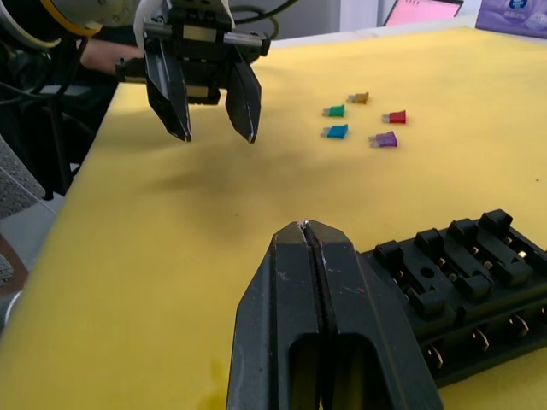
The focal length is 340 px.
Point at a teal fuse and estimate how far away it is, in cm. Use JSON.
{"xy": [337, 131], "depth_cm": 25.6}
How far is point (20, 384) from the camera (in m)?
0.12
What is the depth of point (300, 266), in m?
0.07
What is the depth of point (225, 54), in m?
0.20
